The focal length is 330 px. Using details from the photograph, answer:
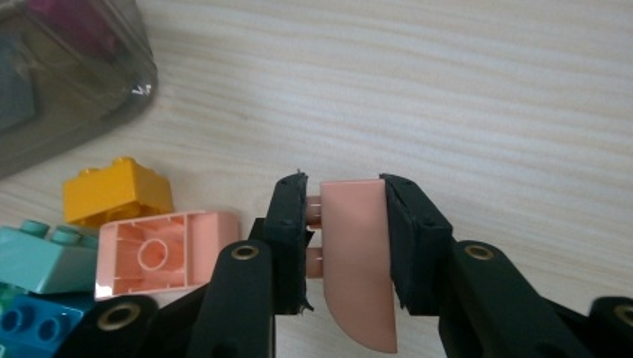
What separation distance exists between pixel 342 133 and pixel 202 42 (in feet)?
0.337

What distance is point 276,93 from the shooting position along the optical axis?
0.177 m

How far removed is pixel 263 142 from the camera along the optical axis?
0.555ft

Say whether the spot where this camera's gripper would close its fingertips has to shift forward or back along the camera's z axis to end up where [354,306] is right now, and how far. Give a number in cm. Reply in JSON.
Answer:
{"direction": "back", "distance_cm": 2.5}

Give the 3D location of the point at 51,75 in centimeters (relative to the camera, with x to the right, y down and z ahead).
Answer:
(-11.6, -4.5, 14.1)

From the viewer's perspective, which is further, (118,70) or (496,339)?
(118,70)

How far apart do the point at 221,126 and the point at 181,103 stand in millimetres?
29

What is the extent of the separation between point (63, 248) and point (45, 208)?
0.190 feet

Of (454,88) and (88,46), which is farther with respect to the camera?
(454,88)

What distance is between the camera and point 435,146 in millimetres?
160

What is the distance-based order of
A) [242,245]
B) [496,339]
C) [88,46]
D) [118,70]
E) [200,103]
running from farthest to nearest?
[200,103]
[118,70]
[88,46]
[242,245]
[496,339]

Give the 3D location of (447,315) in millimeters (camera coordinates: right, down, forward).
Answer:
(29, 30, 72)

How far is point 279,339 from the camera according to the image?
141 millimetres

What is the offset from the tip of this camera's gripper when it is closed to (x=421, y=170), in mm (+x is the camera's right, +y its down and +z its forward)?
(42, -10, 44)

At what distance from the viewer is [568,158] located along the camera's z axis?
15.2 centimetres

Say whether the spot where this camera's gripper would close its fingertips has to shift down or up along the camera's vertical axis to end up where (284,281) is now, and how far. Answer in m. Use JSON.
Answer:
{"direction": "down", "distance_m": 0.018}

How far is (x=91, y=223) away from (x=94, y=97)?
0.068 metres

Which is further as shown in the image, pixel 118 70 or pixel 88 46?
pixel 118 70

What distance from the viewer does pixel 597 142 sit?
0.502 ft

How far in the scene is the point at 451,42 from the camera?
0.176 meters

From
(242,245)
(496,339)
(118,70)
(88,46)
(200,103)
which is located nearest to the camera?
(496,339)

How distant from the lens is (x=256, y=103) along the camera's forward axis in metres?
0.176

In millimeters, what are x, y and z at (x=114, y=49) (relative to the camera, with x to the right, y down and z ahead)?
(-93, -59, 148)

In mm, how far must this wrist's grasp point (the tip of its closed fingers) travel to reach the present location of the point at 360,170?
50

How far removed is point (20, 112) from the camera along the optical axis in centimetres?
18.1

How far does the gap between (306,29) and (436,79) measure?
79mm

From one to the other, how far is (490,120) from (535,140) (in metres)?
0.023
